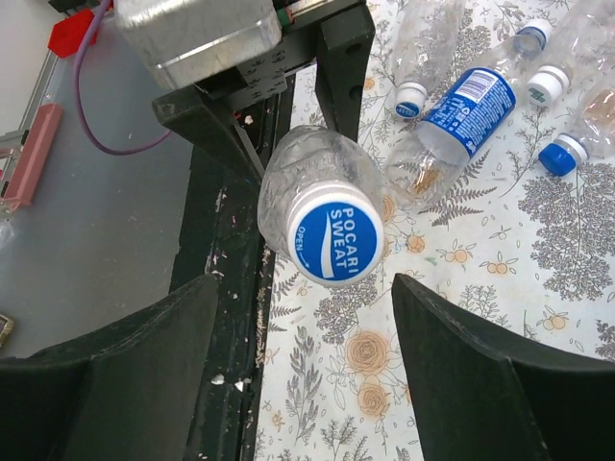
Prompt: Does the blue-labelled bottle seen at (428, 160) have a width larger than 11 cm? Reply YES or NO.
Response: NO.

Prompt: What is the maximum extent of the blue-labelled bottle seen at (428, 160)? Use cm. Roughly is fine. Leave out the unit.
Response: 23

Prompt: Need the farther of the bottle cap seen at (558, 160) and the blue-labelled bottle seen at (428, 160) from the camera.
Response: blue-labelled bottle

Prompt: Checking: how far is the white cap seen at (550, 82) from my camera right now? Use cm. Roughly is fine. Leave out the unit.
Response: 34

